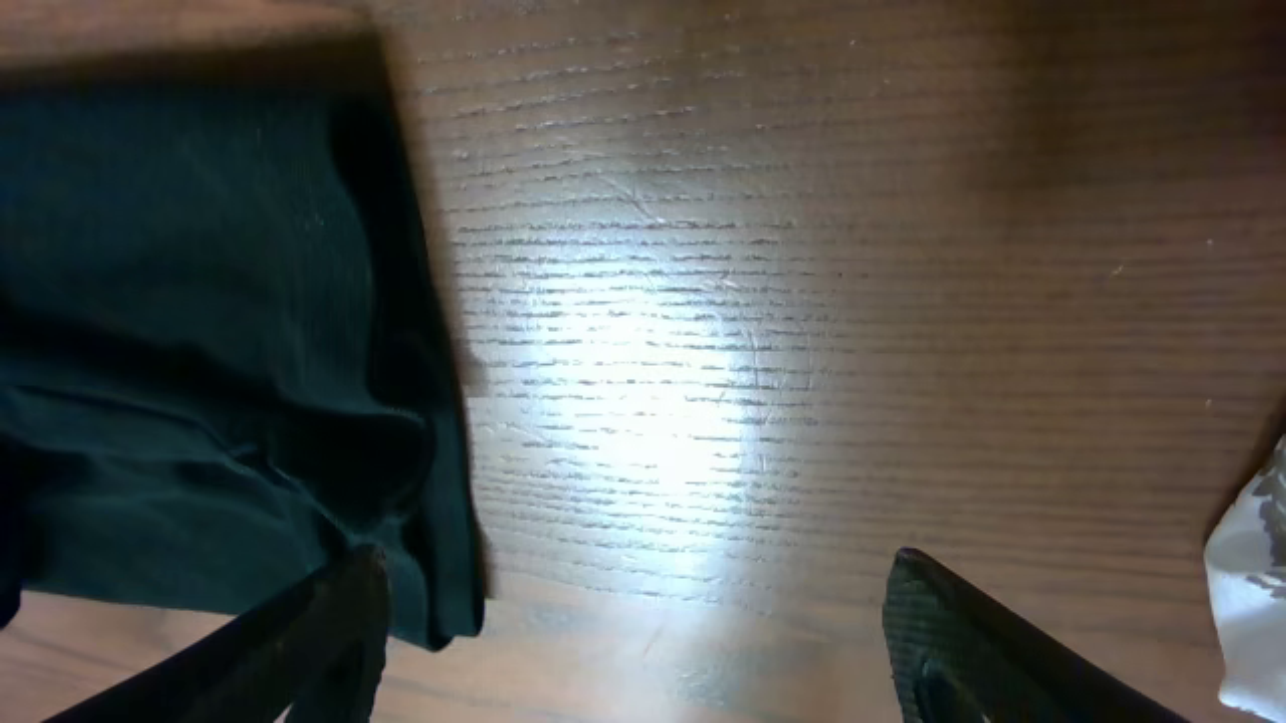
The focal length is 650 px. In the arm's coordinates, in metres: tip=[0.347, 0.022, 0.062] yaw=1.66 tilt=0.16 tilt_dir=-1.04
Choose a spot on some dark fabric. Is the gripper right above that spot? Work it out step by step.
Dark fabric: at (234, 420)
Spot straight below the gripper: (682, 355)
Gap right in the picture ~ -0.111 m
Gap up in the picture ~ -0.016 m
Picture right, in the arm's axes = (cos(yaw), sin(yaw)) = (cos(1.66), sin(1.66)) = (-0.089, 0.996)
Picture up, in the arm's axes = (-sin(yaw), cos(yaw)) = (-0.996, -0.089)
Move = gap right * picture right + gap up * picture up = -0.111 * (-0.089, 0.996) + (-0.016) * (-0.996, -0.089) = (0.026, -0.109) m
New position = tip + move = (0.347, 0.022) + (0.026, -0.109) = (0.373, -0.087) m
Length of the move = sqrt(0.026**2 + (-0.109)**2) = 0.112 m
Lined up (within 0.02 m)? 0.112 >= 0.02, so no
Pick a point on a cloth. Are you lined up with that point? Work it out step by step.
Cloth: at (1248, 541)
Spot straight below the gripper: (682, 355)
Gap right in the picture ~ 0.133 m
Gap up in the picture ~ -0.031 m
Picture right, in the arm's axes = (cos(yaw), sin(yaw)) = (cos(1.66), sin(1.66)) = (-0.089, 0.996)
Picture up, in the arm's axes = (-sin(yaw), cos(yaw)) = (-0.996, -0.089)
Move = gap right * picture right + gap up * picture up = 0.133 * (-0.089, 0.996) + (-0.031) * (-0.996, -0.089) = (0.019, 0.135) m
New position = tip + move = (0.347, 0.022) + (0.019, 0.135) = (0.366, 0.157) m
Length of the move = sqrt(0.019**2 + 0.135**2) = 0.136 m
Lined up (within 0.02 m)? 0.136 >= 0.02, so no
